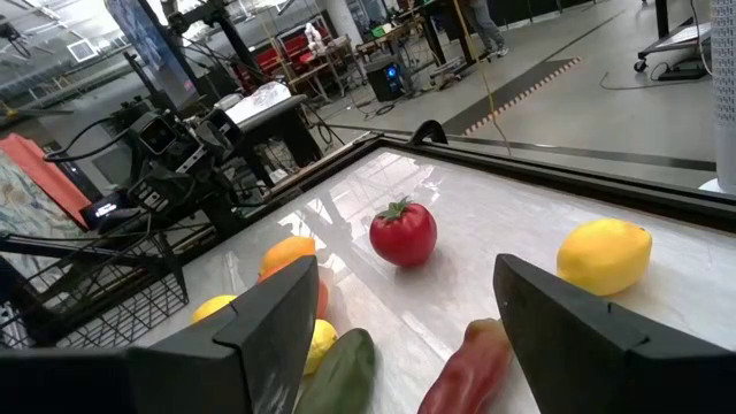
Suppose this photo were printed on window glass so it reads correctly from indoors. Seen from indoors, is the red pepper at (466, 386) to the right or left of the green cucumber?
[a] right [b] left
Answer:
[a] right
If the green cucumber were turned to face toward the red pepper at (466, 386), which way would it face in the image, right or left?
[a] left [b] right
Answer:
[b] right
